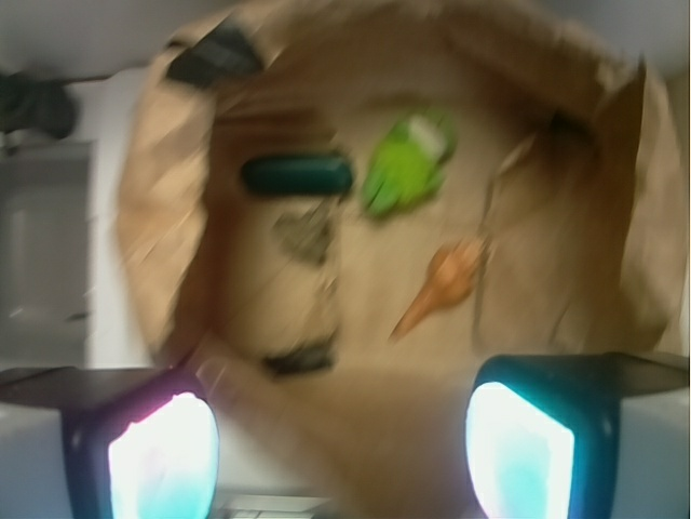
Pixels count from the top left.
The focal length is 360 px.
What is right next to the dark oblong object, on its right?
A bright green, soft-looking toy is next to it.
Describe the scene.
A blurry view looks down into an open brown paper or cardboard container holding a few small items. Inside are a bright green soft-looking toy, a dark green oblong object, an orange-tan shell-like object and a rough brown-grey piece. Two glowing gripper fingers show at the bottom corners.
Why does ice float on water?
Ice floats because it is less dense than liquid water.
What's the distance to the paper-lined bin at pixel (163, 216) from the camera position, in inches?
5.3 inches
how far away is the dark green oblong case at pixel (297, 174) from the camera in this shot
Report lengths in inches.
8.8 inches
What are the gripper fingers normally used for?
They are used for grasping and picking up objects.
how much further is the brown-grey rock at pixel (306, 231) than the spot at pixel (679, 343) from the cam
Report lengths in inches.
3.1 inches
